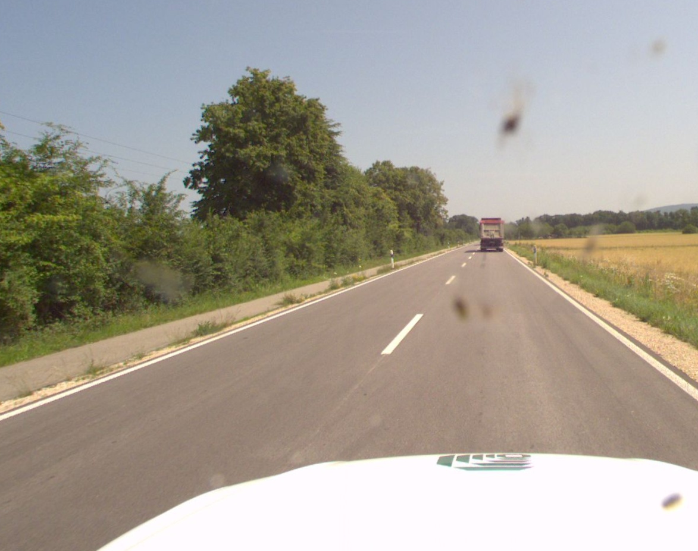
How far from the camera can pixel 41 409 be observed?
22.3ft

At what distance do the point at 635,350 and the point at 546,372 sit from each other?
174 centimetres

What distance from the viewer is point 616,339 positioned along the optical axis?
800cm

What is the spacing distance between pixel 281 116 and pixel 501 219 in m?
39.5

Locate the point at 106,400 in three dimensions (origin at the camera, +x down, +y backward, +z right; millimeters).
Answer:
(1278, -6956, -2446)

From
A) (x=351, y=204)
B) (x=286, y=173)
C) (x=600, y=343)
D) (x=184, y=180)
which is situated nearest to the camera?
(x=600, y=343)

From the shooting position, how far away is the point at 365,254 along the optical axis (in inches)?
1646

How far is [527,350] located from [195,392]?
13.3 feet

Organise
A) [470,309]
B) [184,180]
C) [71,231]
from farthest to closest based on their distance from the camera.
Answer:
[184,180] → [71,231] → [470,309]

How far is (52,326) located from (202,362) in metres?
7.19

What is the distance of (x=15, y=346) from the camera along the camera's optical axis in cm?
1239

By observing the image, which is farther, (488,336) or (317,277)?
(317,277)

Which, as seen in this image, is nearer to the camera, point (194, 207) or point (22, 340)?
point (22, 340)

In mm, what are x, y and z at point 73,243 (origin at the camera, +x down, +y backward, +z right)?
(-833, -16145, -6533)

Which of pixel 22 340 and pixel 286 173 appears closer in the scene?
pixel 22 340

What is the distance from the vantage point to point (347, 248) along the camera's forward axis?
36.1 meters

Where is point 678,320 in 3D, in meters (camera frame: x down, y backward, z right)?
(0.82, -9.27, 5.80)

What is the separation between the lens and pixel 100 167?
63.3 ft

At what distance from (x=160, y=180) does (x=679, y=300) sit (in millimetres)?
15076

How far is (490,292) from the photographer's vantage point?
1578 centimetres

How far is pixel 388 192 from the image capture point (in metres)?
78.8

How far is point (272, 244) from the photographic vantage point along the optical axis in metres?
25.5

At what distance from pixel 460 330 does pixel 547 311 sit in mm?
2823
